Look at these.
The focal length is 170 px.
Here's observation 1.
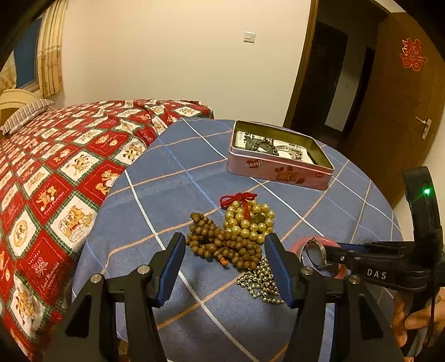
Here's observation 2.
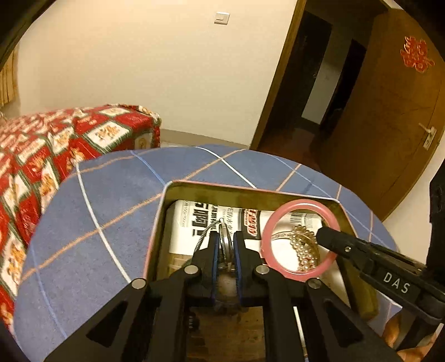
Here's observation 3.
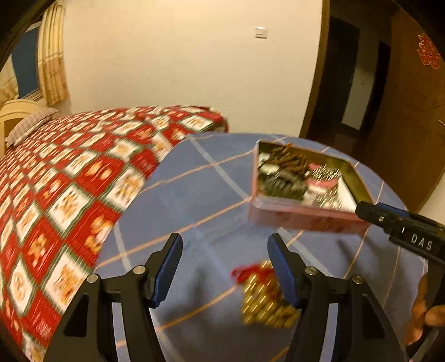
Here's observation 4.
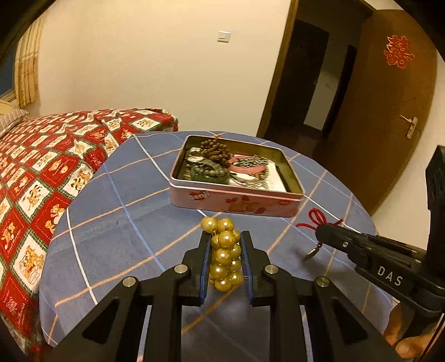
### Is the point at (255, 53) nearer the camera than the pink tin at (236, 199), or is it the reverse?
pink tin at (236, 199)

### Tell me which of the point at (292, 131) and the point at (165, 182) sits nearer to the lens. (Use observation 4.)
point at (165, 182)

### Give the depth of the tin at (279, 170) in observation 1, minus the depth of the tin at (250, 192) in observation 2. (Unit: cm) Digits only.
11.4

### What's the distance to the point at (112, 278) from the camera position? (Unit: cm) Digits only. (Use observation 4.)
13.8

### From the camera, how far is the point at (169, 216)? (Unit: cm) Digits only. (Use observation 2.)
16.1

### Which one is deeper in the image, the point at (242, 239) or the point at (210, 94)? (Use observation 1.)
point at (210, 94)

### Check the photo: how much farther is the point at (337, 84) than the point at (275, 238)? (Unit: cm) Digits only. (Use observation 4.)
193.1

